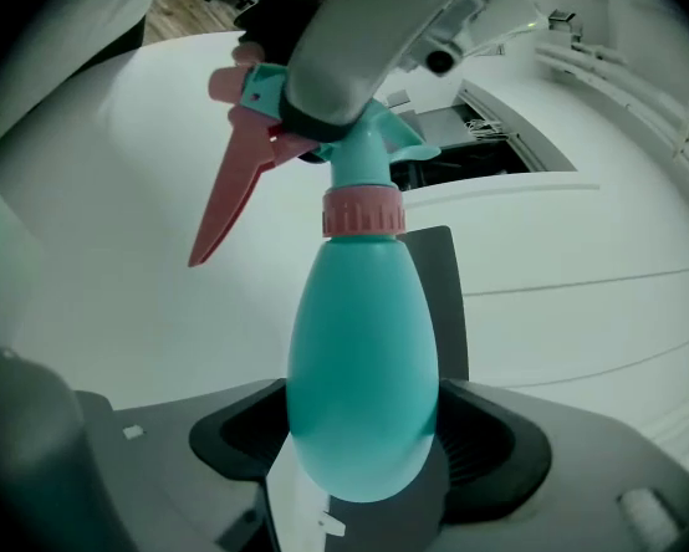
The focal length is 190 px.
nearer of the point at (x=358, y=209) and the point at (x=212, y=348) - The point at (x=358, y=209)
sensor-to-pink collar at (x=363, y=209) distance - 7.3 centimeters
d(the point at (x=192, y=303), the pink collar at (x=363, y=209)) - 21.1 centimeters
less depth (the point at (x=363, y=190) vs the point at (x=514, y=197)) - The point at (x=363, y=190)
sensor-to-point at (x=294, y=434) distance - 8.3 centimeters
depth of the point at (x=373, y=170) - 7.4 centimeters
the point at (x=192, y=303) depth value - 17.6 centimeters
